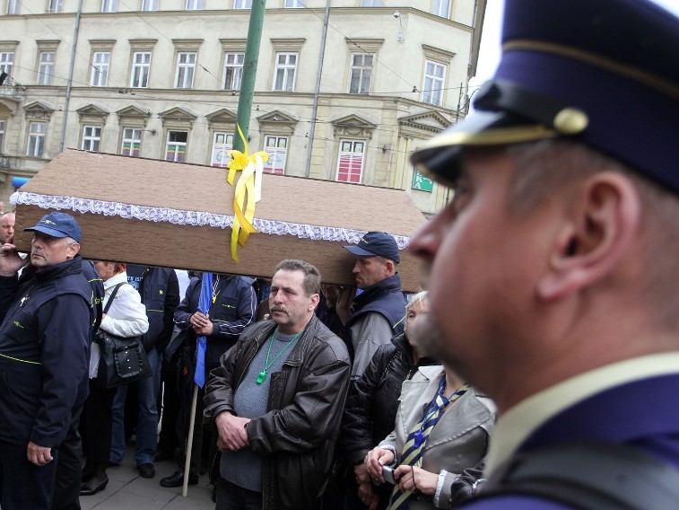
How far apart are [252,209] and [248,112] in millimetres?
1762

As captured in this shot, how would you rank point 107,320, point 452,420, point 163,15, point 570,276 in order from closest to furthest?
point 570,276 → point 452,420 → point 107,320 → point 163,15

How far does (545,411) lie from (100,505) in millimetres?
5078

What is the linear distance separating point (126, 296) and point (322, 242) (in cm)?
216

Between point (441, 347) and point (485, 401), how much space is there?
7.06 ft

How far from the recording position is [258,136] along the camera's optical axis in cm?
2798

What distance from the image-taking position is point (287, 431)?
3.43m

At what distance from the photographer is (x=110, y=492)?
5.27 meters

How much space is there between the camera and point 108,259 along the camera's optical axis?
13.2 feet

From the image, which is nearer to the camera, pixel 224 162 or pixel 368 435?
pixel 368 435

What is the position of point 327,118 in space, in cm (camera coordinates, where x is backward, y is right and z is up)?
(-2676, -48, 555)

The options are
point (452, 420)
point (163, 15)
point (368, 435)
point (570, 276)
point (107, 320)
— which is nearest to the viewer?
point (570, 276)

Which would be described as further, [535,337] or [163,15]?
[163,15]

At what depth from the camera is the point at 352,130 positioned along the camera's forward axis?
26611mm

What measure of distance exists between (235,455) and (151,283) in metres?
2.87

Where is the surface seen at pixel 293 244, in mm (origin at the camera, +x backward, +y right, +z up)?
(-4038, -283, 64)

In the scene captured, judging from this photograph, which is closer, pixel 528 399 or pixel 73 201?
pixel 528 399

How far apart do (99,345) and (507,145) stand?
5.01m

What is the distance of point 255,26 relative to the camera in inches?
210

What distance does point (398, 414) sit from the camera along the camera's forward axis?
10.4 feet

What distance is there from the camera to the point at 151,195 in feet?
12.7

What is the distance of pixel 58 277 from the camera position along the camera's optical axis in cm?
400

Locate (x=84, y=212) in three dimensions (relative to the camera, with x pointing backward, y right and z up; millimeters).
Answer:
(-3838, -1503, 251)
